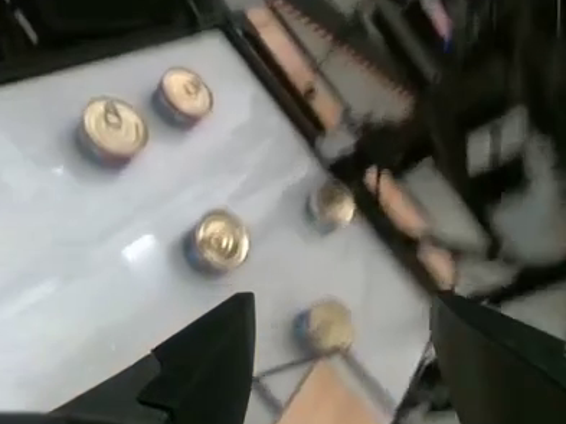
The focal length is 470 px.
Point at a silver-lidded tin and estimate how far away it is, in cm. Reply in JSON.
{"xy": [183, 95], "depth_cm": 69.9}
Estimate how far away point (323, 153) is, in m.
0.927
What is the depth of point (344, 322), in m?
0.720
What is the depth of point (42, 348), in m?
0.487
